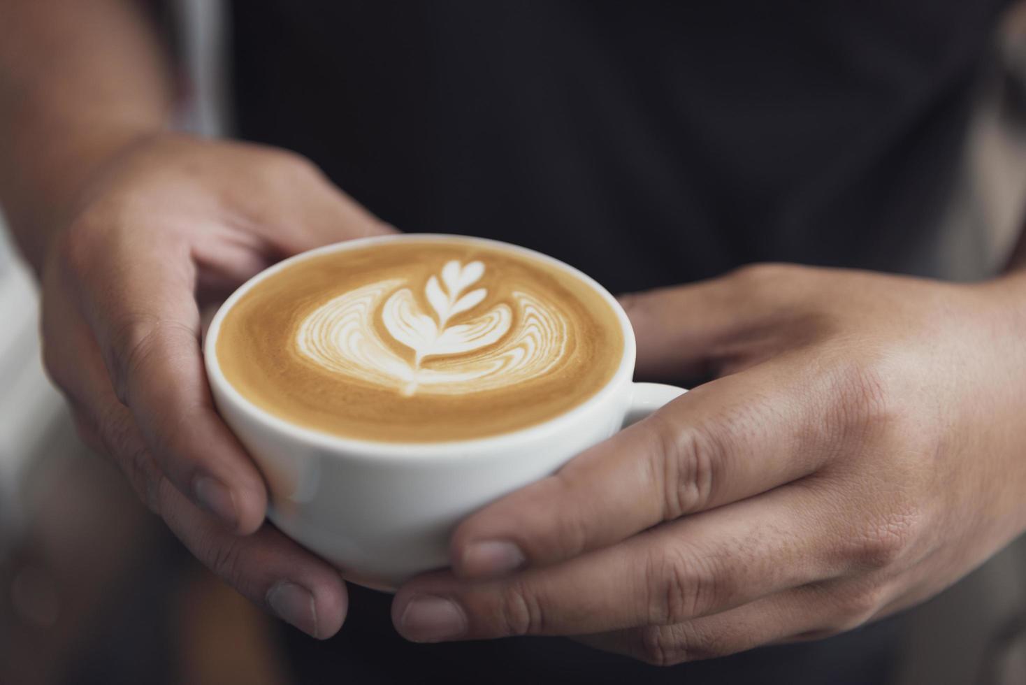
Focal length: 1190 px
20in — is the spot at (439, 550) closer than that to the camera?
Yes.
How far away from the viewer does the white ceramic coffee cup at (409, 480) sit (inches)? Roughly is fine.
11in.
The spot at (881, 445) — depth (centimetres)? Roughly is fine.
30cm.
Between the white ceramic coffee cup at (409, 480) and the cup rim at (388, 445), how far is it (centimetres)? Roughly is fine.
1cm.
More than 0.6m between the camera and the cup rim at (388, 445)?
No.
